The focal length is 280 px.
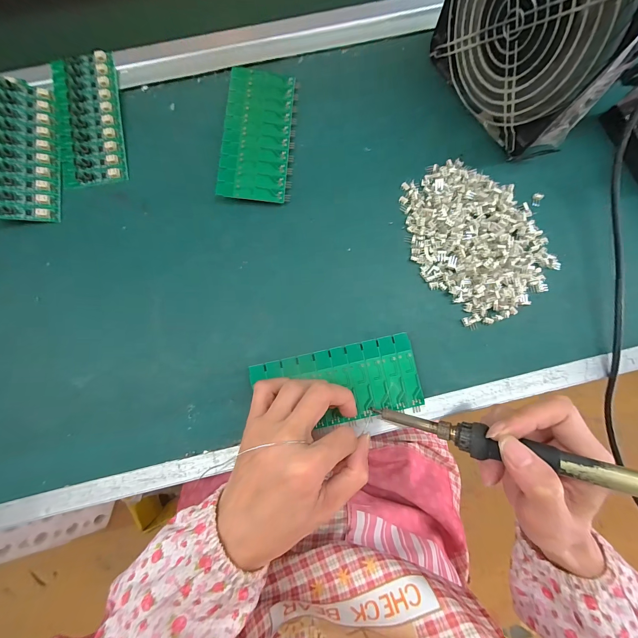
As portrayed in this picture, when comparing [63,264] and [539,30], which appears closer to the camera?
[539,30]

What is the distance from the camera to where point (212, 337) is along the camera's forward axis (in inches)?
9.73

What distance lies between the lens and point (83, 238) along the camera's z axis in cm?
26.2

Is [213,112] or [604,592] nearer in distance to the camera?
[604,592]

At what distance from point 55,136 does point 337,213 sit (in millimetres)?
288

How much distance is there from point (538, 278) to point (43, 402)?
0.455m

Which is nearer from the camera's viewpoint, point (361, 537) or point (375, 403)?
point (375, 403)

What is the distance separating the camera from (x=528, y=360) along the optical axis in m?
0.246

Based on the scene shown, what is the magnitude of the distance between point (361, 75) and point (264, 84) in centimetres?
10.1

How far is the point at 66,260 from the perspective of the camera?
258 millimetres

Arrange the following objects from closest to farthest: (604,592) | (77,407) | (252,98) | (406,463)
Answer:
(604,592)
(77,407)
(252,98)
(406,463)

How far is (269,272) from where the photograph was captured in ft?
0.865

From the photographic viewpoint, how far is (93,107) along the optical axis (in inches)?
11.16

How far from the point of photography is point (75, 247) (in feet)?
0.852

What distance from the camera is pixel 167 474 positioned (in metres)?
0.232

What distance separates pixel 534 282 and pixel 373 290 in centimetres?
14.5

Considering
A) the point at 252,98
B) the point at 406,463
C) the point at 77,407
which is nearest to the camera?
the point at 77,407

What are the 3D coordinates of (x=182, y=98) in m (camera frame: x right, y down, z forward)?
(-0.140, -0.227, 0.289)

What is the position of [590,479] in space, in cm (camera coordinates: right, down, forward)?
(15.1, 8.9, 15.6)

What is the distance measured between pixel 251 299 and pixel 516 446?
223mm

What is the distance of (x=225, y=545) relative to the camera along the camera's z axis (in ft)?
0.576

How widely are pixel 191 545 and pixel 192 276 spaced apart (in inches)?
7.95

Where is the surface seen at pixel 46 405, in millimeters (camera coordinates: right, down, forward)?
(-239, 76, 246)
